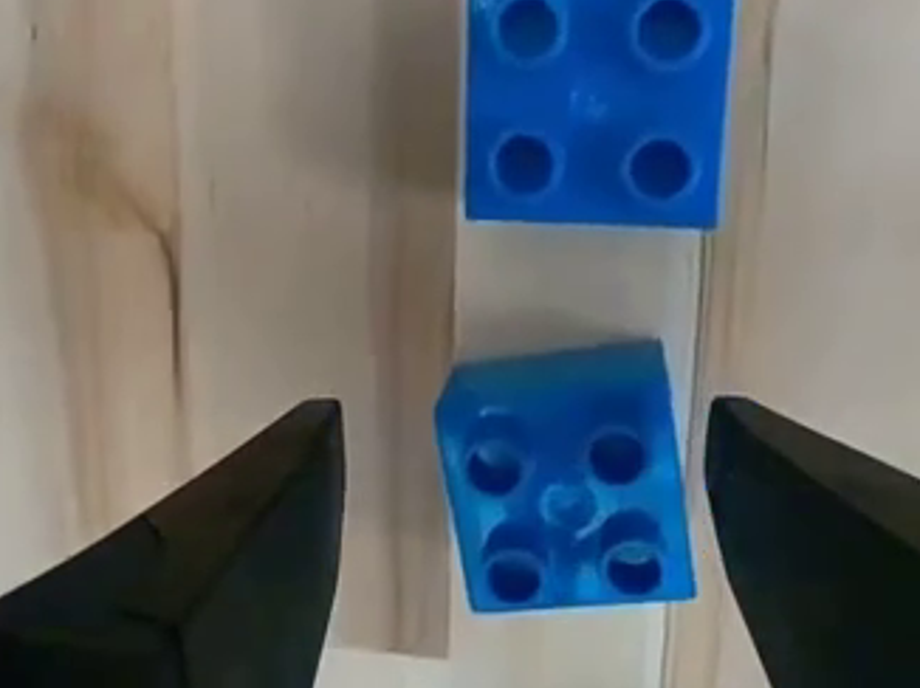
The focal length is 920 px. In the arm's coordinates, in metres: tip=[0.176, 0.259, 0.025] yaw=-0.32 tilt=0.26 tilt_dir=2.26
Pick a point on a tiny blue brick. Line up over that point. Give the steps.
Tiny blue brick: pixel (554, 418)
Spot straight below the gripper: (550, 404)
Gap right in the picture ~ 0.001 m
Gap up in the picture ~ -0.002 m
Picture right, in the arm's axes = (cos(yaw), sin(yaw)) = (cos(-0.32), sin(-0.32)) = (0.949, -0.315)
Picture up, in the arm's axes = (-sin(yaw), cos(yaw)) = (0.315, 0.949)
Move = gap right * picture right + gap up * picture up = 0.001 * (0.949, -0.315) + (-0.002) * (0.315, 0.949) = (0.000, -0.002) m
Target = tip + move = (0.176, 0.259) + (0.000, -0.002) = (0.176, 0.257) m
Length of the move = sqrt(0.000**2 + (-0.002)**2) = 0.002 m
Lined up before the move (within 0.02 m)? 0.002 < 0.02, so yes
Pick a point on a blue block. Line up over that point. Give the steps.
Blue block: pixel (596, 69)
Spot straight below the gripper: (550, 404)
Gap right in the picture ~ 0.005 m
Gap up in the picture ~ 0.043 m
Picture right, in the arm's axes = (cos(yaw), sin(yaw)) = (cos(-0.32), sin(-0.32)) = (0.949, -0.315)
Picture up, in the arm's axes = (-sin(yaw), cos(yaw)) = (0.315, 0.949)
Move = gap right * picture right + gap up * picture up = 0.005 * (0.949, -0.315) + 0.043 * (0.315, 0.949) = (0.018, 0.039) m
Target = tip + move = (0.176, 0.259) + (0.018, 0.039) = (0.194, 0.298) m
Length of the move = sqrt(0.018**2 + 0.039**2) = 0.043 m
Lined up before the move (within 0.02 m)? 0.043 >= 0.02, so no
